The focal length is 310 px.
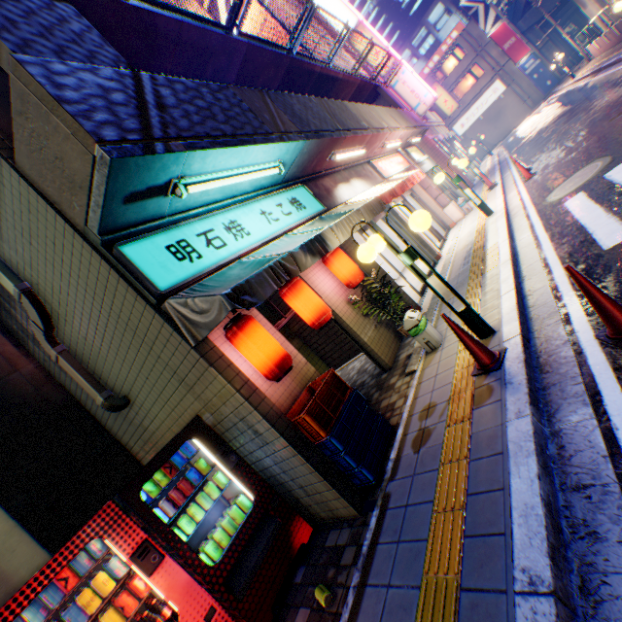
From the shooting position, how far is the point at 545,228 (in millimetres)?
6309

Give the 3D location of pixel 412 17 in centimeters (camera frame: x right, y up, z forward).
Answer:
(1856, 5356, 5684)

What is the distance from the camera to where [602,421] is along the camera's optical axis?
2.46 meters

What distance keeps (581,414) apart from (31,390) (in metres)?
8.22

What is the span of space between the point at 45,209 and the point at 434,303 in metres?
7.06

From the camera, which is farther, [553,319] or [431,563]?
[553,319]

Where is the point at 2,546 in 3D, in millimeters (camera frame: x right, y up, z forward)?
(-3052, -2331, 3076)

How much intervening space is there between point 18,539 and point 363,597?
11.3 ft

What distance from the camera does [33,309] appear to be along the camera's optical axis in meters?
4.34

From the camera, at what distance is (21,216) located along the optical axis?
12.4ft

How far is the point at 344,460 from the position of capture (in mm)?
3699

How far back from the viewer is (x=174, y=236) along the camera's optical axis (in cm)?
394

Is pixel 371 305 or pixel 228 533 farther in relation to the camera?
pixel 371 305

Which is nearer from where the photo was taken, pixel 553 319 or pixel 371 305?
pixel 553 319

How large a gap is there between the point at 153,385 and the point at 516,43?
49.9 meters

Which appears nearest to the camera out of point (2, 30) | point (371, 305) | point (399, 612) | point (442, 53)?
point (399, 612)

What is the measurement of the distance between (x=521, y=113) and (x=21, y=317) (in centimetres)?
4783

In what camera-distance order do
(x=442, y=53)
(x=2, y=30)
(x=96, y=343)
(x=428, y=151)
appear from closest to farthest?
(x=2, y=30) < (x=96, y=343) < (x=428, y=151) < (x=442, y=53)

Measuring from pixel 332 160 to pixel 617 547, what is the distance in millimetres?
7425

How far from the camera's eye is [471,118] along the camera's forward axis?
37656 millimetres

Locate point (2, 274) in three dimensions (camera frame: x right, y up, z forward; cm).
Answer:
(-422, 50, 425)

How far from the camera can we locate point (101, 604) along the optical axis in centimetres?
271

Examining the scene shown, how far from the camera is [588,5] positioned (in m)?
23.2
